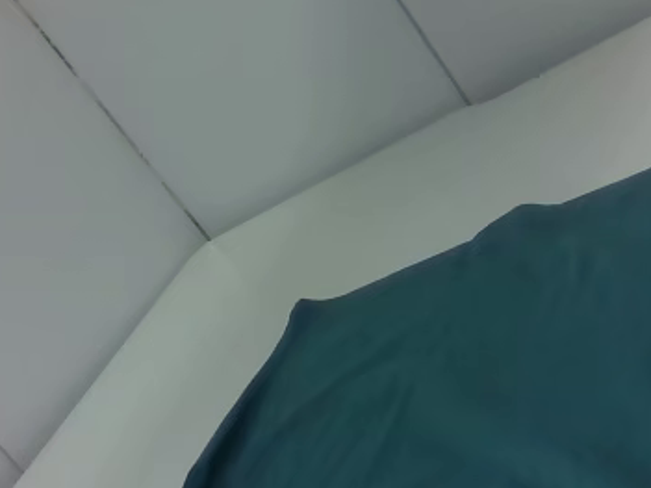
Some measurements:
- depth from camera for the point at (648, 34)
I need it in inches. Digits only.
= 37.0
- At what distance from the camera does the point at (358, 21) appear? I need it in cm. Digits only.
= 109.0
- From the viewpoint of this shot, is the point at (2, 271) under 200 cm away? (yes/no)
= yes
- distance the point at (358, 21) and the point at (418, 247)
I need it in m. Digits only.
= 0.311
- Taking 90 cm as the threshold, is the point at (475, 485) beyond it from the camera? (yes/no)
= no
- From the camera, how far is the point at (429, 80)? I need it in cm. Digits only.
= 109.6
